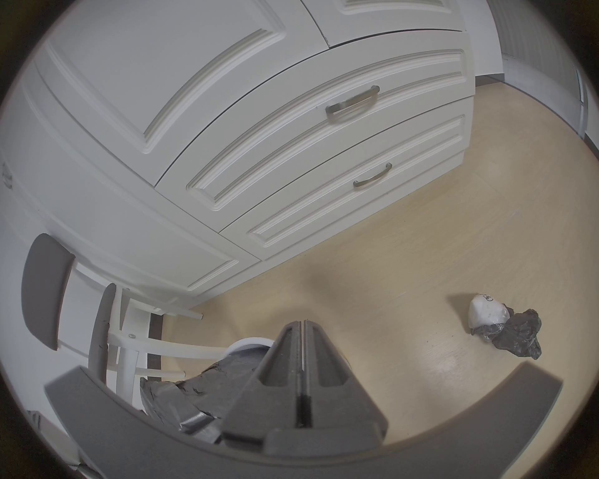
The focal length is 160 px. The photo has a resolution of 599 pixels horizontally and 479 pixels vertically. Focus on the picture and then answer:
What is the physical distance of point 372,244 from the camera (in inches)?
17.70

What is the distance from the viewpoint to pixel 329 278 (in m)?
0.468

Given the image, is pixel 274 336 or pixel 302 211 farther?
pixel 274 336

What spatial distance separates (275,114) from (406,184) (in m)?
0.413

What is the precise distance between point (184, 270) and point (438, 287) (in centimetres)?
73.4

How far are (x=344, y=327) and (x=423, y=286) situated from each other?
0.738ft

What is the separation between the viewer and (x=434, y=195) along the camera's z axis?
0.411m

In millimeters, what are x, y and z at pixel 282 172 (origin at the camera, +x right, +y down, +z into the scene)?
(-34, -134, 305)

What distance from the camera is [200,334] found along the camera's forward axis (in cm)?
60.5

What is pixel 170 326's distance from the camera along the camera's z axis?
29.65 inches

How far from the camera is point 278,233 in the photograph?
443 mm

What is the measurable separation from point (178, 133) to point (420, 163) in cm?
55.0

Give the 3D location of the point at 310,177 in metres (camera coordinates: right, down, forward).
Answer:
(0.023, -0.132, 0.329)

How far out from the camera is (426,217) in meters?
0.398

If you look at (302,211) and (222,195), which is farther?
(302,211)

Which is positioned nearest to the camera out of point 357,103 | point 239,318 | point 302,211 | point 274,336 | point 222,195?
point 357,103

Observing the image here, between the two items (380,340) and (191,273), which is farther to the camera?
(191,273)

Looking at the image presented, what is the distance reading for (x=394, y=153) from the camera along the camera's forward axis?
0.322 meters

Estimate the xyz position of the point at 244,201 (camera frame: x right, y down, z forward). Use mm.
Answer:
(-119, -82, 335)

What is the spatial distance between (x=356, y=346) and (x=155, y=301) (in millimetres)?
727

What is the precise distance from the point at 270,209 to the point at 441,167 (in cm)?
54.7

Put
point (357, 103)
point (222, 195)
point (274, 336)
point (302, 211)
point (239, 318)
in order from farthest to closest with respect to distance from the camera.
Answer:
point (239, 318) > point (274, 336) > point (302, 211) > point (222, 195) > point (357, 103)

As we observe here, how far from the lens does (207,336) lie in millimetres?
580
